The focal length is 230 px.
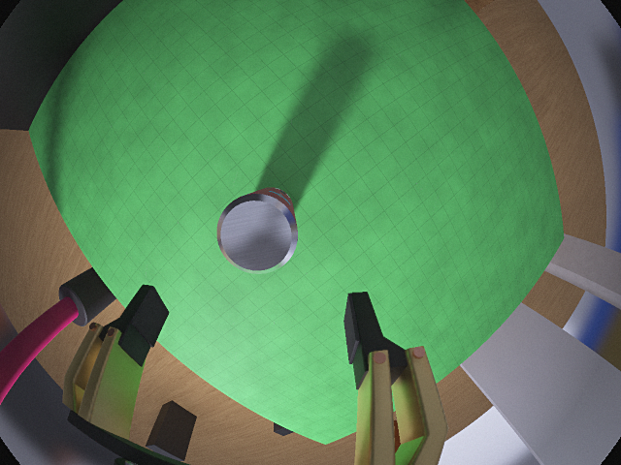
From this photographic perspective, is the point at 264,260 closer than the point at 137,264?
Yes

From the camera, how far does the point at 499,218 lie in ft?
1.007

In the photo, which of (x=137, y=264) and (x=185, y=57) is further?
(x=137, y=264)

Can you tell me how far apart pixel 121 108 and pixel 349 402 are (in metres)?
0.632

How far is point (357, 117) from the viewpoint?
25.4cm

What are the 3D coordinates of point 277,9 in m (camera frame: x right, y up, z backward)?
(-0.044, 0.303, -0.207)

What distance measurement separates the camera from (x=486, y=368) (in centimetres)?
74.9

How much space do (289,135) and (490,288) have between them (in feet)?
1.432

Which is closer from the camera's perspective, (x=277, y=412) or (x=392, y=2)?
(x=392, y=2)

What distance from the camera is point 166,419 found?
1220 mm

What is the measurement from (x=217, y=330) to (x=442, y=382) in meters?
2.394

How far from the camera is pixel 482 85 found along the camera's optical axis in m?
0.252

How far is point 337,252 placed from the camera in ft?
0.951

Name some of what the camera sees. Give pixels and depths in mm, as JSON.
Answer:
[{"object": "can", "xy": [258, 231], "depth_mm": 139}]

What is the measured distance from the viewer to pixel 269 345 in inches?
12.35

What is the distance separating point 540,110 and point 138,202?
277.3 cm

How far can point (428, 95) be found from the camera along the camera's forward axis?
25.3 centimetres

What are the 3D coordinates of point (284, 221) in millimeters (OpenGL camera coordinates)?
(-16, 7, -139)
